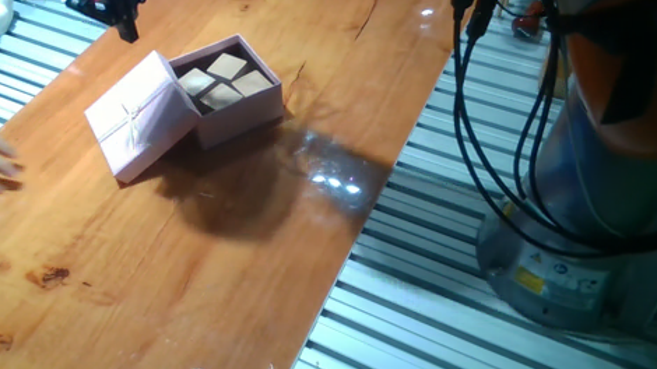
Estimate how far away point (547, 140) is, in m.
0.70
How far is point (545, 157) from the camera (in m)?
0.69
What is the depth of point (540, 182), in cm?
69.4
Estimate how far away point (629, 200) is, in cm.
64.9
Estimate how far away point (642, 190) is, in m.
0.65
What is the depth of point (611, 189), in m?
0.65
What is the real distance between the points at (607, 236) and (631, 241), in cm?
2.5
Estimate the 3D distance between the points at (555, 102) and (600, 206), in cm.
12.1
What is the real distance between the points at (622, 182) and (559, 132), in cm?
7.9
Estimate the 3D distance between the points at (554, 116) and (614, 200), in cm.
10.7
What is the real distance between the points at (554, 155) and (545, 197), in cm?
4.6
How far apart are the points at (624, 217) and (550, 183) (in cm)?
7.7
